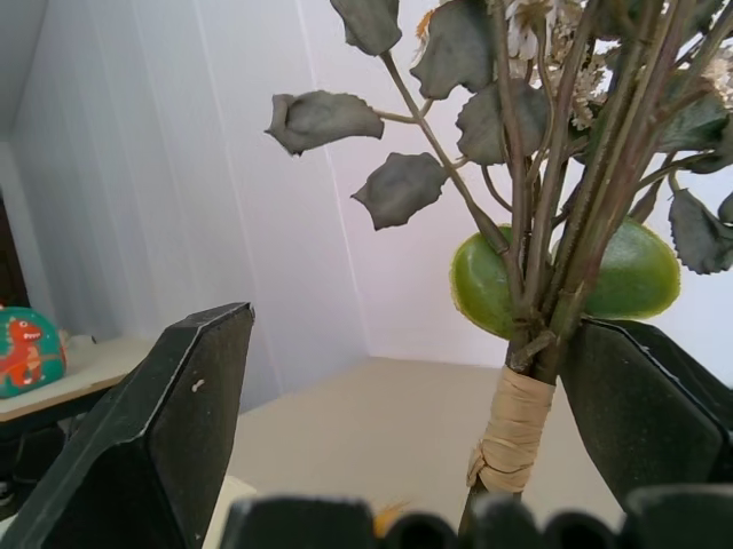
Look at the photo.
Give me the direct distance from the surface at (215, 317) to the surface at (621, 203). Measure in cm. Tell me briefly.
roughly 8.3 centimeters
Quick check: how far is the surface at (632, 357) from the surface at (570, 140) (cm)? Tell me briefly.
4.8 centimeters or so.
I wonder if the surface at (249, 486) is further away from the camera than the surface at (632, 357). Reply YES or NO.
YES
